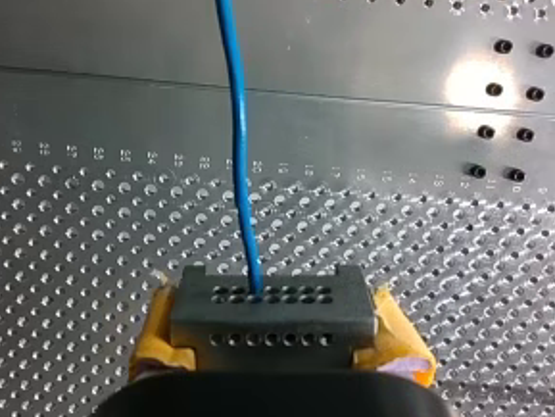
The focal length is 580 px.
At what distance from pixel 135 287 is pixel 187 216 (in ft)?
0.244

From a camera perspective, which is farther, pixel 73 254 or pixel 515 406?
pixel 515 406

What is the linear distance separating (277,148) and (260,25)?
0.289 ft

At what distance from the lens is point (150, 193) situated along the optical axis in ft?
1.459

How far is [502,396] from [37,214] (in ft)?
1.365

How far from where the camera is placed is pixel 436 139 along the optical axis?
43.9cm

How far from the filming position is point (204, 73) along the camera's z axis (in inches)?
16.55

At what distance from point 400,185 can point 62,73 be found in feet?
0.865

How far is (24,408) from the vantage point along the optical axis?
0.493 metres

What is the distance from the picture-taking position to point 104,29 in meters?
0.410

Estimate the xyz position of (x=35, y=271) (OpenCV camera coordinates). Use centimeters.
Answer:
(-19.4, 5.1, 45.8)

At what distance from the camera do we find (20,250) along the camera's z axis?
1.488 ft

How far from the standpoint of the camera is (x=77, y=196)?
0.442m

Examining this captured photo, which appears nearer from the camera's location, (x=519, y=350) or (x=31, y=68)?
(x=31, y=68)

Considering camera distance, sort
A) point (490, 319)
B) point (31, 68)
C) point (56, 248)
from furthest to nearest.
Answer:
point (490, 319)
point (56, 248)
point (31, 68)

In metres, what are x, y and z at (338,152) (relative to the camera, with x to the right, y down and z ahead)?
(0.046, -0.042, 0.439)

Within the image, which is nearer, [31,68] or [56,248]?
[31,68]

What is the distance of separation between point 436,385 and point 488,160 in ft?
0.649

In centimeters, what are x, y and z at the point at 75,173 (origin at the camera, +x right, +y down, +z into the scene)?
(-15.3, -2.6, 43.8)

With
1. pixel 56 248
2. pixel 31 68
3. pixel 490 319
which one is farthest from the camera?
pixel 490 319

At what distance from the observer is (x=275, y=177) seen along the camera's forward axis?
0.443 metres

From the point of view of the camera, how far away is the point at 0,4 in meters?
0.403

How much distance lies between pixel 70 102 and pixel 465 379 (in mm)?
391
